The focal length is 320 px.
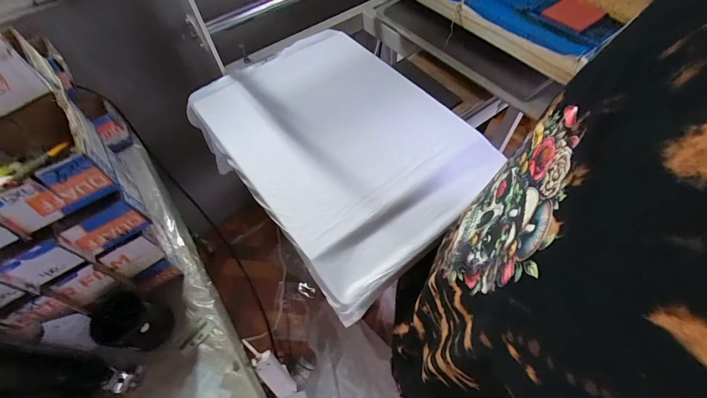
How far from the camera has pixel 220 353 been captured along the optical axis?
1.839 ft

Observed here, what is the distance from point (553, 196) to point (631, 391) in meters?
0.112

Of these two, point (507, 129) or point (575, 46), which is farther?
point (507, 129)

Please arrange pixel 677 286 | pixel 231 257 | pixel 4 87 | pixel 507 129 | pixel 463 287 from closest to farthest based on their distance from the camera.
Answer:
pixel 677 286 < pixel 463 287 < pixel 4 87 < pixel 507 129 < pixel 231 257

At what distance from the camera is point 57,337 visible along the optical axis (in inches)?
20.24

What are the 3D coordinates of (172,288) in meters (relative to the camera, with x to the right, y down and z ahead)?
(-0.345, 0.171, 0.608)

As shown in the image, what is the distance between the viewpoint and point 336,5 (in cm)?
103.4

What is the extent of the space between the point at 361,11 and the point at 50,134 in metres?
0.956

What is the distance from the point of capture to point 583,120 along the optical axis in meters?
0.216

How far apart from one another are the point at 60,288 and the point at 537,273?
2.095 ft

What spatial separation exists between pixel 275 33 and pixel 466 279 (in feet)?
3.096

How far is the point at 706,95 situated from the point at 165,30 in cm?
114.0

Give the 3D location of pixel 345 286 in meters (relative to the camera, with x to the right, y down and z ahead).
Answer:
(-0.012, 0.136, 0.495)

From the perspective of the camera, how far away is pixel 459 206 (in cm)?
56.4

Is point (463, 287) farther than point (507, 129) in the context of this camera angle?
No

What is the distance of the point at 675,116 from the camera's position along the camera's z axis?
0.156m

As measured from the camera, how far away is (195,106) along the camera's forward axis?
70.8 cm

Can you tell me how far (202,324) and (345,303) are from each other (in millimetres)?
297

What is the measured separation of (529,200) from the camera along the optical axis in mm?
240

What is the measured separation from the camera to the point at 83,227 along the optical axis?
0.446 m

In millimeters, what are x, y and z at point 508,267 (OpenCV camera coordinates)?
(109, 49, 225)

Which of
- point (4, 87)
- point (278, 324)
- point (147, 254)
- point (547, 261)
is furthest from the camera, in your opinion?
point (278, 324)

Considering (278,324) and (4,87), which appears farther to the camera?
(278,324)
